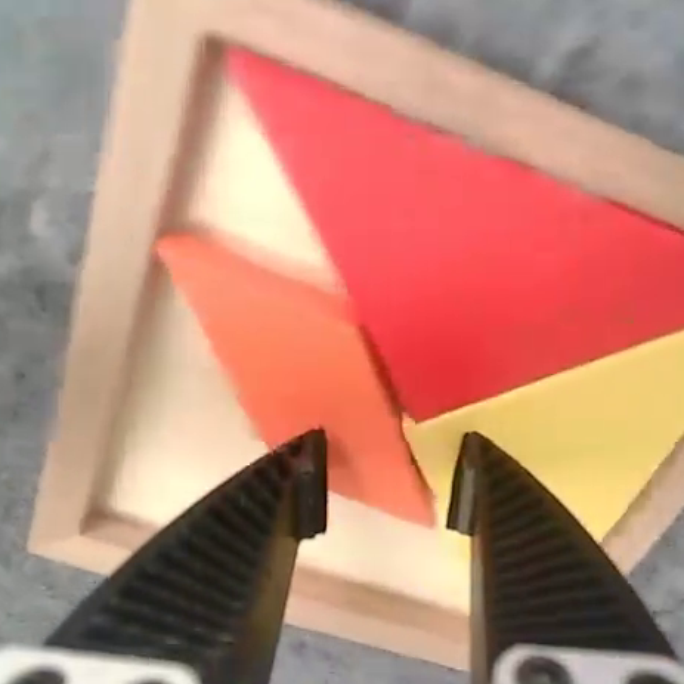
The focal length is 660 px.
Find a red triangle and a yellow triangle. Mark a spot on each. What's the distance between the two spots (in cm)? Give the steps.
Red triangle: at (494, 276), depth ≈ 10.9 cm
Yellow triangle: at (593, 429), depth ≈ 12.4 cm
Gap in the image plane ≈ 3.4 cm
Depth gap = 12.4 - 10.9 = 1.5 cm
Total distance = sqrt(gap in the image plane^2 + depth gap^2) = sqrt(3.4^2 + 1.5^2) = 3.7 cm
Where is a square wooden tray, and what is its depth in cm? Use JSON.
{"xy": [152, 429], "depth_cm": 13.3}
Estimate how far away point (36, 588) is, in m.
0.158
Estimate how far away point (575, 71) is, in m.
0.102
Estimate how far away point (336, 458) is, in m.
0.132
